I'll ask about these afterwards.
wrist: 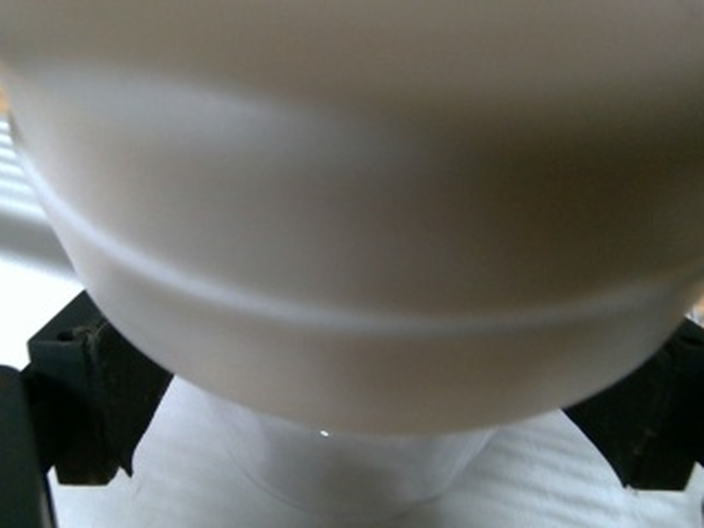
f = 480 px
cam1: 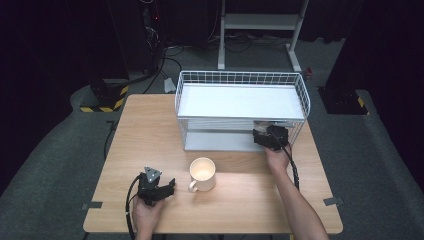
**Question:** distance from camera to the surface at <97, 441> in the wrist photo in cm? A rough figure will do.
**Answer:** 7

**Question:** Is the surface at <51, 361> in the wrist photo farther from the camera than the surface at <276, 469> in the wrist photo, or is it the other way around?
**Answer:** surface at <276, 469> in the wrist photo

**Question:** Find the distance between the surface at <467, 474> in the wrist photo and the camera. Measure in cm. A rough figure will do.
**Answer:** 13

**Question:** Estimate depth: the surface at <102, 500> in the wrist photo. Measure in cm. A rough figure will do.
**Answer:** 11

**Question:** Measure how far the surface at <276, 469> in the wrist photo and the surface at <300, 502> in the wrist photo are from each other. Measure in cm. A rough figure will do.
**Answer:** 1

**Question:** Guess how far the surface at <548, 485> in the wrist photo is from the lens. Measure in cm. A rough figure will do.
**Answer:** 13

